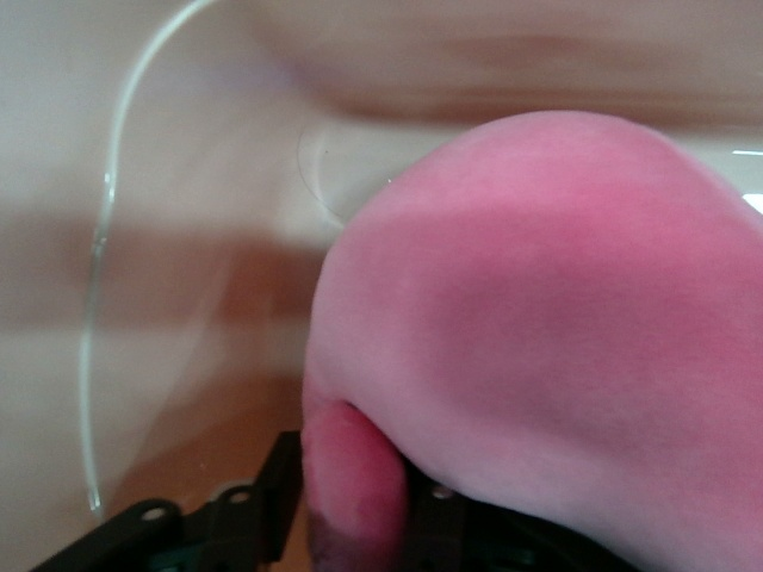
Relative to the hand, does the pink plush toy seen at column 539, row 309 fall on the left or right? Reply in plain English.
Relative to my fingers, the pink plush toy seen at column 539, row 309 is on my right.

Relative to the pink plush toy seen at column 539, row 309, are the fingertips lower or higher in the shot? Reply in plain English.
The fingertips are lower in the shot.

